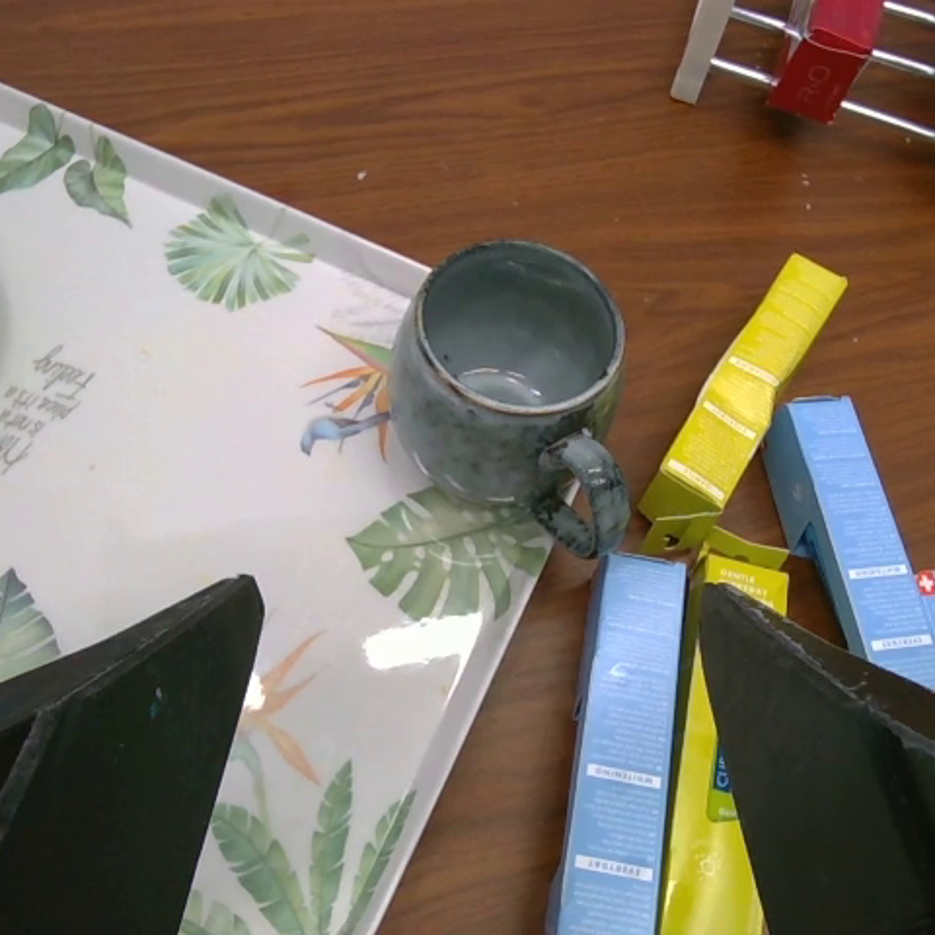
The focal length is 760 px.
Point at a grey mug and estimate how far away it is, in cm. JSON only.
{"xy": [509, 345], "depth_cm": 34.8}
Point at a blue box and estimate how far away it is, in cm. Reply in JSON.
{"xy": [608, 881], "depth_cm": 25.6}
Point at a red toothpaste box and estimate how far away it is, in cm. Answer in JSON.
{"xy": [828, 43], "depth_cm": 41.2}
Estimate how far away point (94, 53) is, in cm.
44.3
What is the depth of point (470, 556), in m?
0.333
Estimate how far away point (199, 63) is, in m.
0.450
